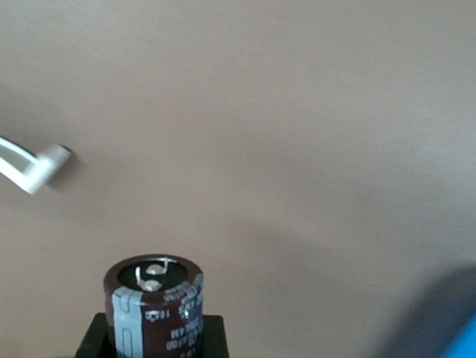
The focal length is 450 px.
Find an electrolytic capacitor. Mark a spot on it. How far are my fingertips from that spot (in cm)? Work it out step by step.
Where the fingertips would meet: at (157, 355), depth ≈ 16.4 cm
Electrolytic capacitor: at (154, 343), depth ≈ 12.5 cm
Ahead = object depth - fingertip depth = 12.5 - 16.4 = -3.9 cm
Right of the fingertips ≈ 0.2 cm
Down from the fingertips ≈ -1.8 cm
Distance = sqrt(ahead^2 + right^2 + down^2) = sqrt((-3.9)^2 + 0.2^2 + (-1.8)^2) = 4.3 cm
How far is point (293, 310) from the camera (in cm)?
28.1
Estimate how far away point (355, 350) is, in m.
0.285
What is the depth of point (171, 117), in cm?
25.8
